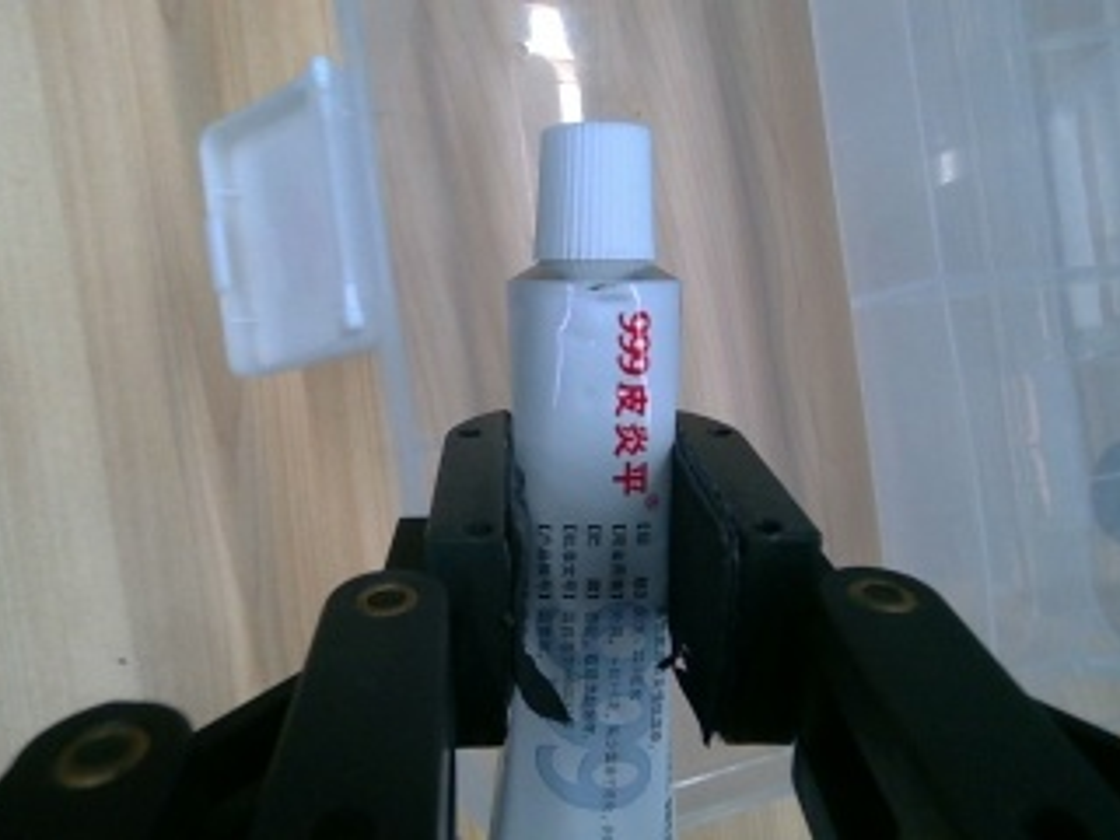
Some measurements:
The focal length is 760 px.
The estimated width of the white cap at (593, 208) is 14 millimetres.
